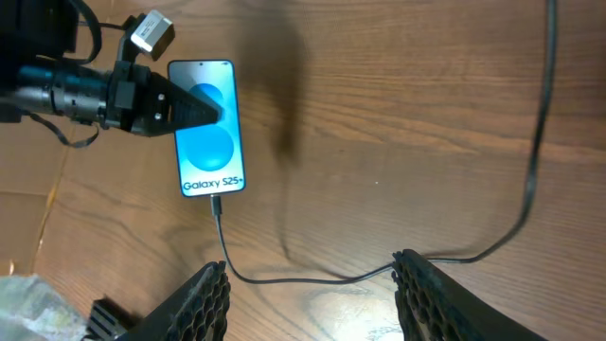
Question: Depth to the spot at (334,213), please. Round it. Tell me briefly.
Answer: Around 40 cm.

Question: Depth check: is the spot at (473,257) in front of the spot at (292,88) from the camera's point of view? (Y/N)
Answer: Y.

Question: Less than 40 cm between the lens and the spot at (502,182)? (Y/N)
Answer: Y.

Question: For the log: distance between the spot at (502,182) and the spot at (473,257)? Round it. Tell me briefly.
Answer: 8 cm

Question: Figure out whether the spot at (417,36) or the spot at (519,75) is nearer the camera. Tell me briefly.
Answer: The nearer one is the spot at (519,75).

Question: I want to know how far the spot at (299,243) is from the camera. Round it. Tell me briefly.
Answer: The depth is 42 cm.

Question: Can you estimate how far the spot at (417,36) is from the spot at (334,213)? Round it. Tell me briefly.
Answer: Estimated: 25 cm.

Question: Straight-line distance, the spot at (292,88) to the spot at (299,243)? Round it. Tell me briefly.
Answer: About 23 cm.

